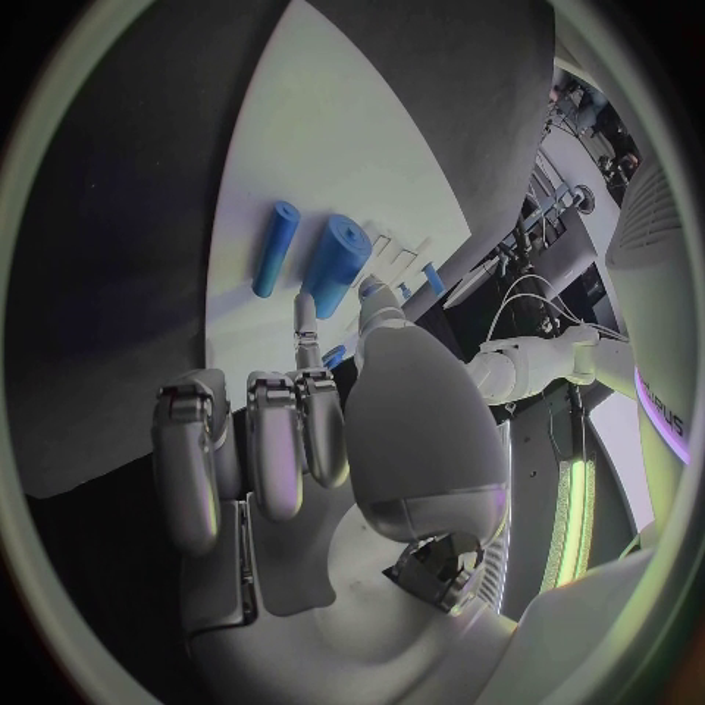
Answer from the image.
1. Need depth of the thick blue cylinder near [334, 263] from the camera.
0.117 metres
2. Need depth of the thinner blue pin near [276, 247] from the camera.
0.093 metres
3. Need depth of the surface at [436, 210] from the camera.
0.175 metres
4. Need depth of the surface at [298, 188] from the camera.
0.089 metres
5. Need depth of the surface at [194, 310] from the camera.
0.110 metres
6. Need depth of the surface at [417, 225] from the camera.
0.180 metres
